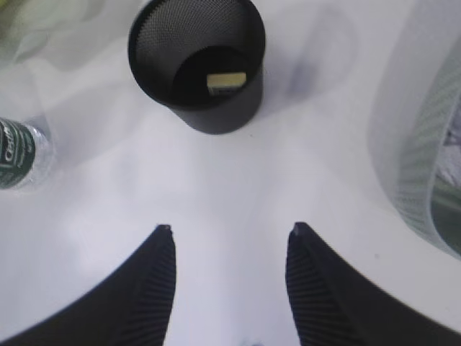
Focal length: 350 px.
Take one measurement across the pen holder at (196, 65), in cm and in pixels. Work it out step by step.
Physical size ~ 7.9 cm
Edge pixels: (130, 67), (262, 67)
Apparent size = 262 - 130 = 132 px
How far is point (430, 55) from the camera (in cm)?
29.2
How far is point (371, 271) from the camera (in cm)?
28.4
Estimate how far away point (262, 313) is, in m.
0.291
